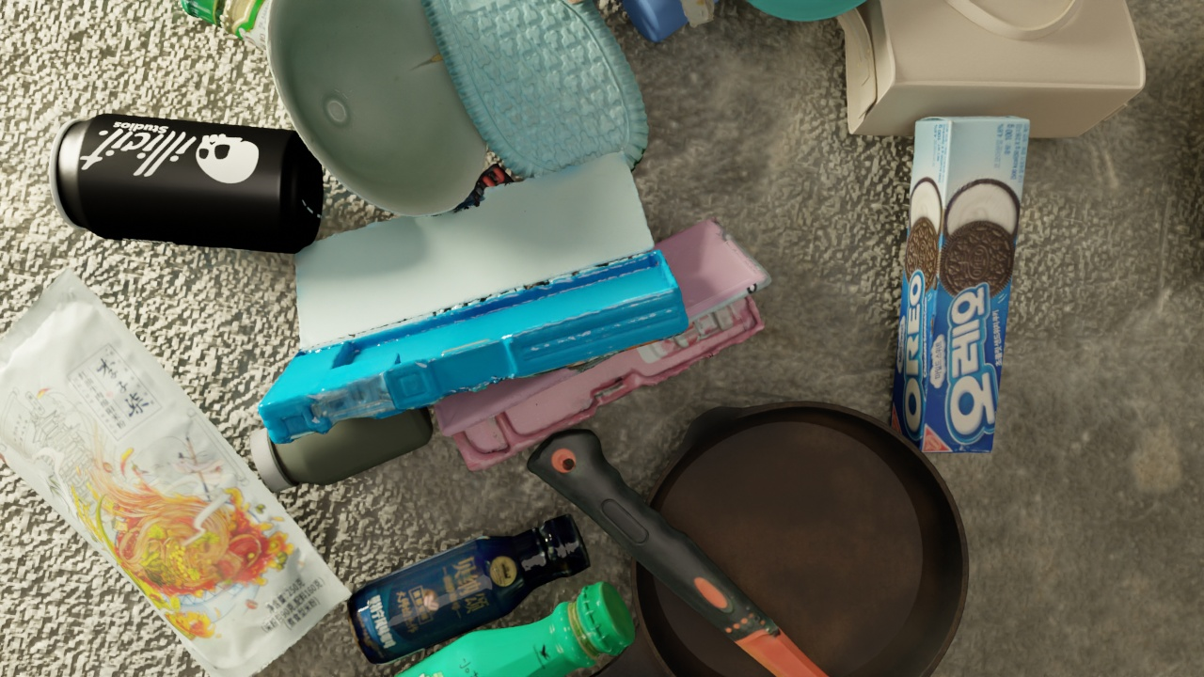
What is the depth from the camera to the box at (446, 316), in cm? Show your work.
Edges: (259, 405), (677, 283)
Real size across the view ≈ 27.5 cm
Size in the image = √((677 - 259)² + (405 - 283)²) = 435 px
Focal length ≈ 860 px
Depth = focal length · real size / size in the image = 860 · 27.5 / 435 = 54.4 cm
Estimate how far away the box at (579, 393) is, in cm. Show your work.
Edges: (438, 428), (762, 266)
Real size across the view ≈ 23.9 cm
Size in the image = √((762 - 438)² + (428 - 266)²) = 362 px
Depth = focal length · real size / size in the image = 860 · 23.9 / 362 = 56.8 cm
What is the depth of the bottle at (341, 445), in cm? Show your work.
Edges: (253, 461), (431, 438)
Real size across the view ≈ 11.9 cm
Size in the image = √((431 - 253)² + (461 - 438)²) = 179 px
Depth = focal length · real size / size in the image = 860 · 11.9 / 179 = 57.2 cm
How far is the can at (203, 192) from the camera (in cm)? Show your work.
Edges: (48, 173), (324, 195)
Real size across the view ≈ 17.9 cm
Size in the image = √((324 - 48)² + (195 - 173)²) = 277 px
Depth = focal length · real size / size in the image = 860 · 17.9 / 277 = 55.6 cm
